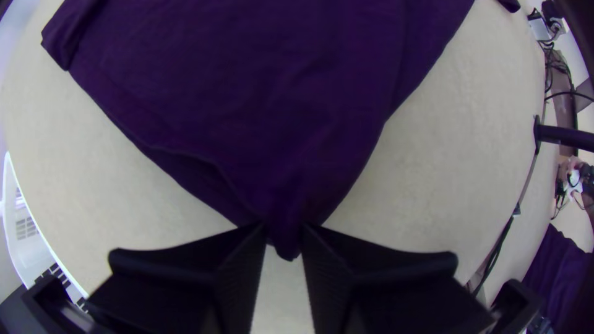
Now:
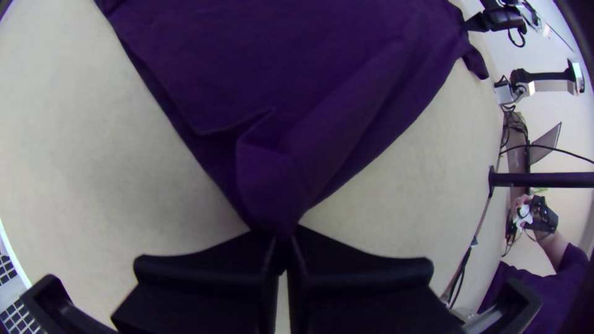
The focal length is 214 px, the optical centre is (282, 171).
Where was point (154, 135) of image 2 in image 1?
[125, 159]
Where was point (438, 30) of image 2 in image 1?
out of view
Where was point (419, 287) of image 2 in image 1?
on the gripper
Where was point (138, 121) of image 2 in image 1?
[112, 150]
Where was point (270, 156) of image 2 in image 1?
[213, 158]
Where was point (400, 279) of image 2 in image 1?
on the gripper
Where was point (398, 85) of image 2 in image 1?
[383, 28]
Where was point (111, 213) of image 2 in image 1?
[115, 224]
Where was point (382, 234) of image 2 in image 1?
[378, 220]
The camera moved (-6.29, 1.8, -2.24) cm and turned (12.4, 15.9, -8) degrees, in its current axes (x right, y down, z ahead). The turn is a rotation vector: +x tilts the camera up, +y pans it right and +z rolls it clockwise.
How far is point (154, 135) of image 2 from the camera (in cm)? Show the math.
Match in image 1: (125, 159)
Lens distortion: too large to triangulate
Depth by eye ≈ 10.9 cm
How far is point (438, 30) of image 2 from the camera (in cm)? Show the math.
Match in image 1: out of view, so can't triangulate
Depth by eye ≈ 19.0 cm
